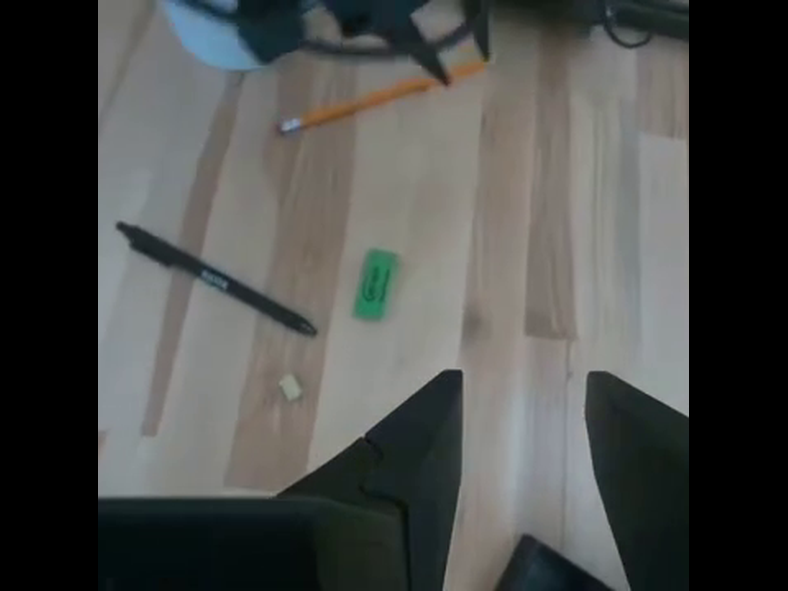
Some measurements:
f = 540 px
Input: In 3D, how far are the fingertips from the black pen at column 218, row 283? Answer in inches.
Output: around 11.6 inches
